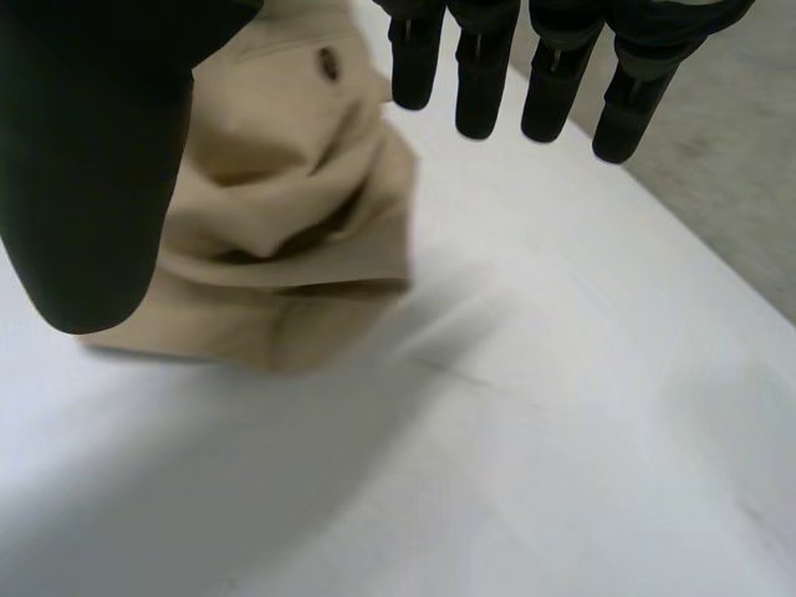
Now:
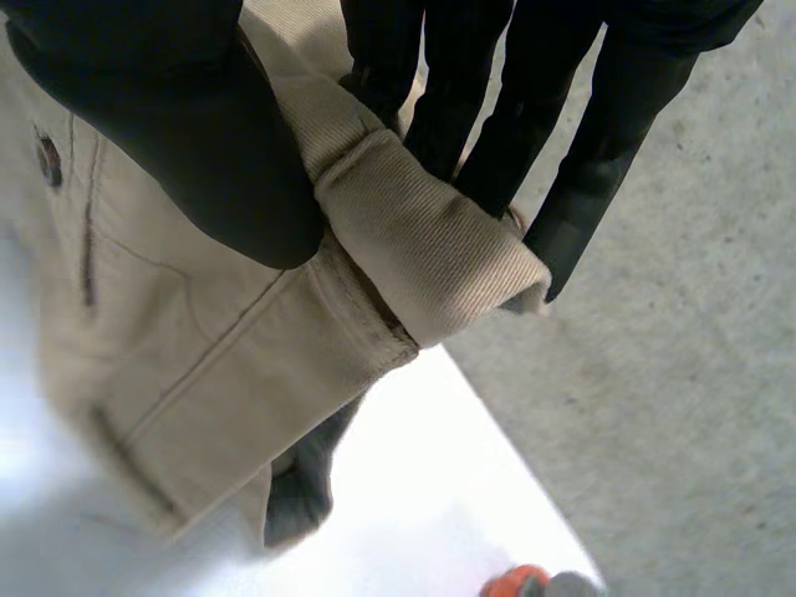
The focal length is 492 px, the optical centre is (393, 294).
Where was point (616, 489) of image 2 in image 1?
out of view
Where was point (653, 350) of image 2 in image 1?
out of view
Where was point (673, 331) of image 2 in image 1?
out of view
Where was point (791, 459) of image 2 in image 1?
out of view
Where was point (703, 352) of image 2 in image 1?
out of view
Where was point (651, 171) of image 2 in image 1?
out of view
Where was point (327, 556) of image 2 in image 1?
[657, 416]
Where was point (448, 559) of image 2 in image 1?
[773, 428]
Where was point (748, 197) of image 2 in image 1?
out of view
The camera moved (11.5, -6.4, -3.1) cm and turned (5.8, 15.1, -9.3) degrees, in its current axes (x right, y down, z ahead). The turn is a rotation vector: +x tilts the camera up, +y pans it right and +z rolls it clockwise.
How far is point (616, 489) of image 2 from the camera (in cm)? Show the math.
Same point in image 1: out of view, so can't triangulate
Estimated depth ≈ 65.0 cm
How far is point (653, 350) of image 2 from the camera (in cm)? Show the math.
Same point in image 1: out of view, so can't triangulate
Estimated depth ≈ 60.3 cm
